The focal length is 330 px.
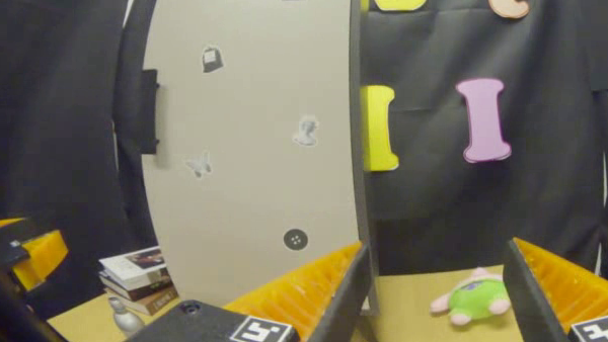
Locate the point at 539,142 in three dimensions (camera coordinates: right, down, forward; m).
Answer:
(0.773, -0.089, 0.862)

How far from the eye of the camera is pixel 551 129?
835 millimetres

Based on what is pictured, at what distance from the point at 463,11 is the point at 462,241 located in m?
0.935

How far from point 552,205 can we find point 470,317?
23.68 inches

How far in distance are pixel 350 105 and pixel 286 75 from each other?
0.121m

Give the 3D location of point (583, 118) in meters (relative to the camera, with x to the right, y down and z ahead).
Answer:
(0.923, -0.174, 0.774)

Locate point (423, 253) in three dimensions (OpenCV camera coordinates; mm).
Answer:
(391, 340, 1053)

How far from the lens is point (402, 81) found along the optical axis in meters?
1.004

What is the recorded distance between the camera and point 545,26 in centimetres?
78.3

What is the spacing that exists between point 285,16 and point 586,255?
1.336 meters

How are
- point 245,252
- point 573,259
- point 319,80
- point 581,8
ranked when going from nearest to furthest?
point 319,80
point 245,252
point 581,8
point 573,259

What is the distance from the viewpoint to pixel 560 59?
77.6 centimetres

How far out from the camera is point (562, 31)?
75.3 centimetres

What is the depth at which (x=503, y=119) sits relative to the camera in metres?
0.885

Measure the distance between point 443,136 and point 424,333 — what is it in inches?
27.36

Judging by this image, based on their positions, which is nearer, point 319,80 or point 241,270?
point 319,80

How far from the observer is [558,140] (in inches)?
32.64

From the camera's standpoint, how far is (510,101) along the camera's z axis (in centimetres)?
86.5

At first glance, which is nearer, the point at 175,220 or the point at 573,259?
the point at 175,220

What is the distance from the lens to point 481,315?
0.618m

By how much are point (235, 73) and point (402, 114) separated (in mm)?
659

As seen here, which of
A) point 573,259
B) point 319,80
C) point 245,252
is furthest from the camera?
point 573,259

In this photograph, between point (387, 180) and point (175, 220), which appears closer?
point (175, 220)
